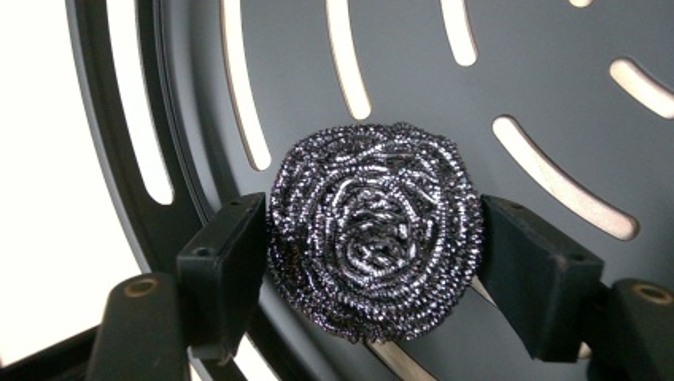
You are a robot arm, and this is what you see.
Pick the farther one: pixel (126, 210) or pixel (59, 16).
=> pixel (59, 16)
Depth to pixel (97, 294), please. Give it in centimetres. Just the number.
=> 13.7
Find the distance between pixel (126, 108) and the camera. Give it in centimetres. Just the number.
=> 13.6
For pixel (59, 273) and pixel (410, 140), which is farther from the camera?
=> pixel (59, 273)
